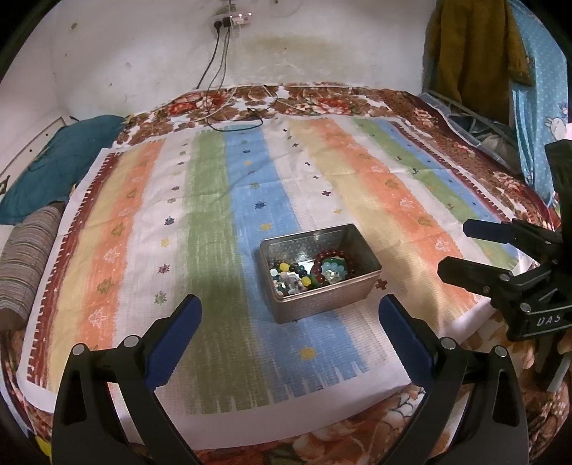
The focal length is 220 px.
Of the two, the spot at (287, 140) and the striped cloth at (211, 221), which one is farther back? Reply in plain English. The spot at (287, 140) is more distant.
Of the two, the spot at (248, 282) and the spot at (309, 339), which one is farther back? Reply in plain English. The spot at (248, 282) is more distant.
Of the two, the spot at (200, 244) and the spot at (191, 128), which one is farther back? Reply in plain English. The spot at (191, 128) is more distant.
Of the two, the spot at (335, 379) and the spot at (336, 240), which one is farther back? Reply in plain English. The spot at (336, 240) is more distant.
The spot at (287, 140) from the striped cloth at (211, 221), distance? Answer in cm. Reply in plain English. My estimate is 37.9 centimetres.
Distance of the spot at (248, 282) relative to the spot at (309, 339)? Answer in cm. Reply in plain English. They're about 12.0 centimetres apart.
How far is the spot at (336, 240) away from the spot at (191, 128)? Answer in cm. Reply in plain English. Estimated: 70.7 centimetres.
